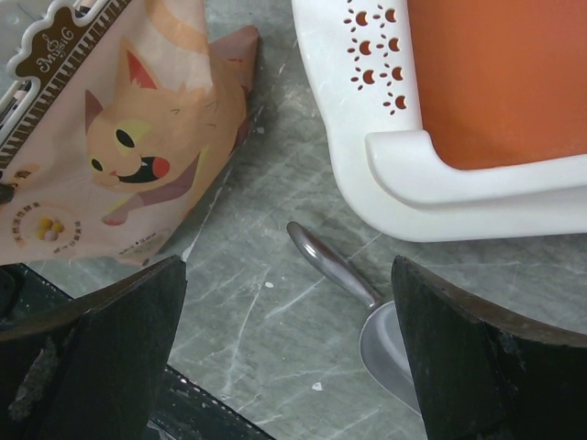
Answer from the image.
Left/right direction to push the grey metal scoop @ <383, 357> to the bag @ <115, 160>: left.
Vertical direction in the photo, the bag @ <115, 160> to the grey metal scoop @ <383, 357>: down.
